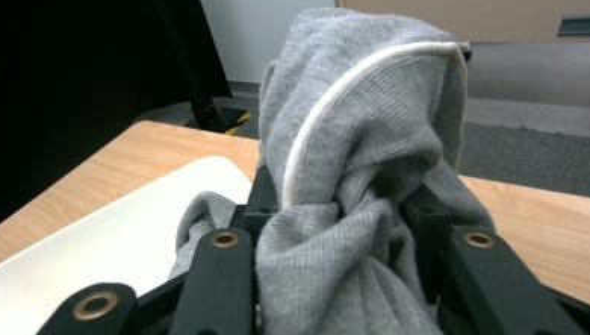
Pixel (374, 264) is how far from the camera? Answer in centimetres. 7.2
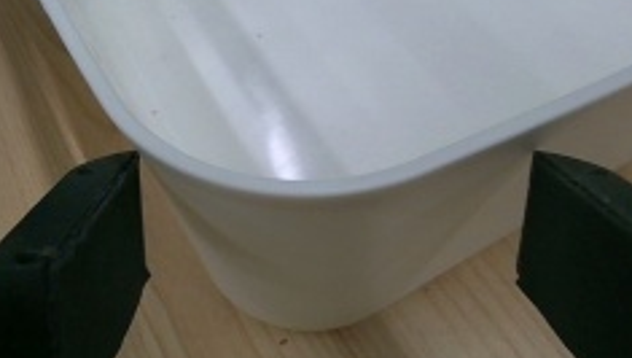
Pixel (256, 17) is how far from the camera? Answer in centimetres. 22.2
